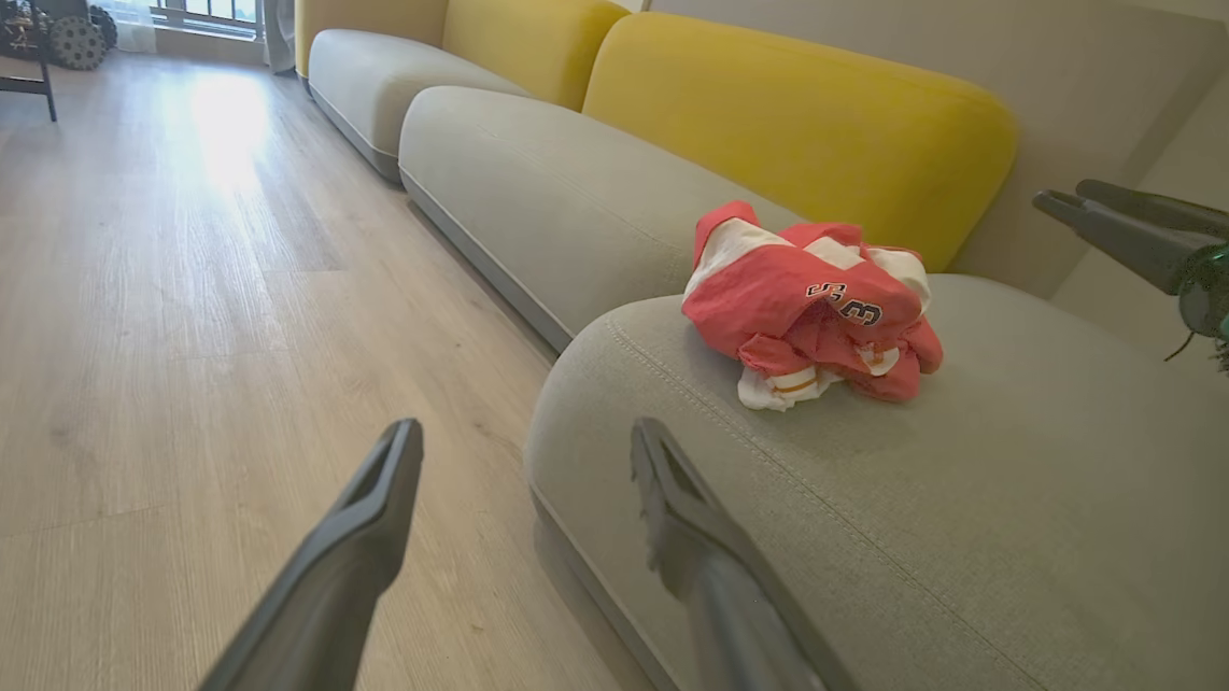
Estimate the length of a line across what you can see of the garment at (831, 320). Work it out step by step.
Actual size ~ 22.1 cm
Endpoints: (686, 293), (938, 341)
Apparent size = sqrt((938 - 686)**2 + (341 - 293)**2) = 257 px
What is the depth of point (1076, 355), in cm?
70.2
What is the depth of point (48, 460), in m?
0.642
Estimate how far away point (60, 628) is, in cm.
49.4
